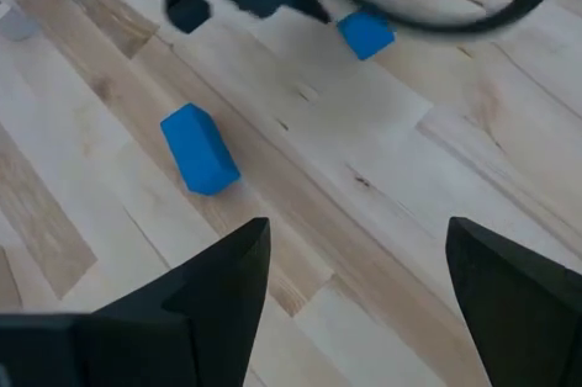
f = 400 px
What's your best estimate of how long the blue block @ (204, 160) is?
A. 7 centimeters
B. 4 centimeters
A.
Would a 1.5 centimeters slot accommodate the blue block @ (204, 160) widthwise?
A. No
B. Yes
A.
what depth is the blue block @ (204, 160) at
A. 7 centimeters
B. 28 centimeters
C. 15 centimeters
B.
